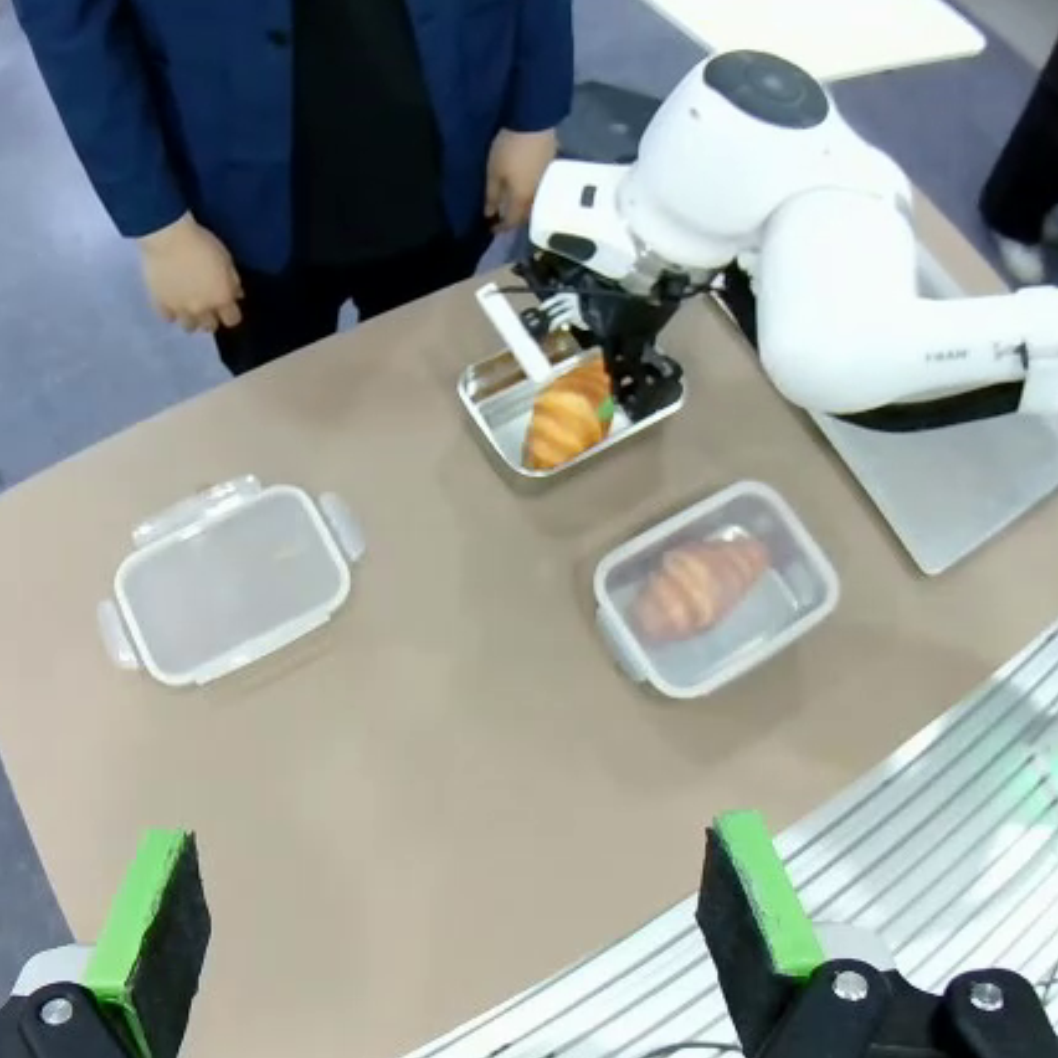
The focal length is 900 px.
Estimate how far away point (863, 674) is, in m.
0.739
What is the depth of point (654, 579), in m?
0.732
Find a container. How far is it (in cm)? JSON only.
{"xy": [793, 594], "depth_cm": 75.1}
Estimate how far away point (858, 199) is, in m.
0.435
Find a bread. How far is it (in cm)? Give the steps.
Location: (699, 582)
Edges: (681, 548), (716, 619)
Size in the image = √((716 - 681)² + (619 - 548)²) = 79 px
Real size ≈ 6.6 cm
Distance from the camera = focal length · real size / size in the image = 900 · 6.6 / 79 = 75.2 cm
